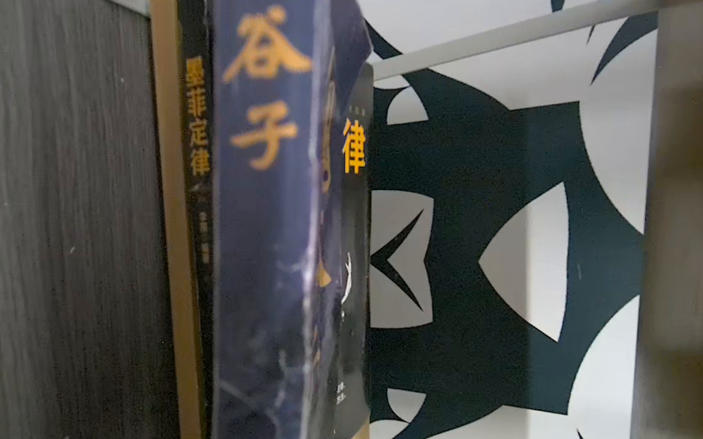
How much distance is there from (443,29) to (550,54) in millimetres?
86

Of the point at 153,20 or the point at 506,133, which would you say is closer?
the point at 153,20

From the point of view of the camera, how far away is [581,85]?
1.250 feet

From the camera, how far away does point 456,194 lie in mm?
408

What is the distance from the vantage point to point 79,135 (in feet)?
0.49

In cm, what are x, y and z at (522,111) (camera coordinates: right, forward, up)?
(13.2, 39.3, 7.8)

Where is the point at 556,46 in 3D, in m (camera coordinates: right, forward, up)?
(0.152, 0.387, 0.122)

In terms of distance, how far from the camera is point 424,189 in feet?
1.36

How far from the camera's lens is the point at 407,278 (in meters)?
0.42

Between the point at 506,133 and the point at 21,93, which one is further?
the point at 506,133

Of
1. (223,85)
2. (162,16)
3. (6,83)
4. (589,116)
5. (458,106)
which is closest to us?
(223,85)

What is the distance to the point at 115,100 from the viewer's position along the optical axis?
16.6 cm

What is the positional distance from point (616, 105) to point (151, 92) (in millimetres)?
338

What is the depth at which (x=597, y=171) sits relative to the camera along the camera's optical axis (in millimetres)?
376

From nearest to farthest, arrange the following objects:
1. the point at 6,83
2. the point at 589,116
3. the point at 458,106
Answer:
the point at 6,83 → the point at 589,116 → the point at 458,106

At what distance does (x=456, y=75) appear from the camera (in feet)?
1.34

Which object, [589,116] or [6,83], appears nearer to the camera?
[6,83]

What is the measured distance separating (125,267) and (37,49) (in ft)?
0.26

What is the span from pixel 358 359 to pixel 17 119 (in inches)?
8.35

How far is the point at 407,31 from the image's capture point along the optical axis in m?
0.42

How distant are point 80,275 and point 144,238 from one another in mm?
34

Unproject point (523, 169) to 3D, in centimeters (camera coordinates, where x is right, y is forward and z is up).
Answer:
(13.5, 39.2, 3.5)

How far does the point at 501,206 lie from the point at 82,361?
34.1 centimetres
